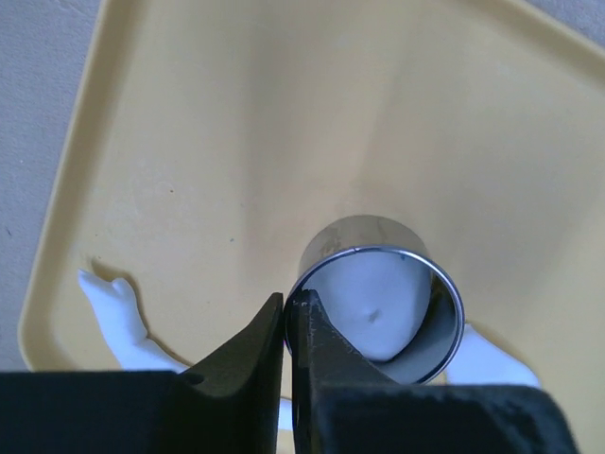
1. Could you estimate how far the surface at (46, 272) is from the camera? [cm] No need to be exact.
Close to 18cm.
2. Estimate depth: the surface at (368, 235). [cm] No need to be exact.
It's roughly 14cm from the lens.
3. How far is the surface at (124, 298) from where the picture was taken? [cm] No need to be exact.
Roughly 17cm.
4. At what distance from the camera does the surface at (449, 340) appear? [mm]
I'd estimate 139mm.
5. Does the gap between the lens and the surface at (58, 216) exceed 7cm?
Yes.
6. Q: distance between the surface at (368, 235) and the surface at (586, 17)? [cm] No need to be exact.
Around 10cm, point to point.
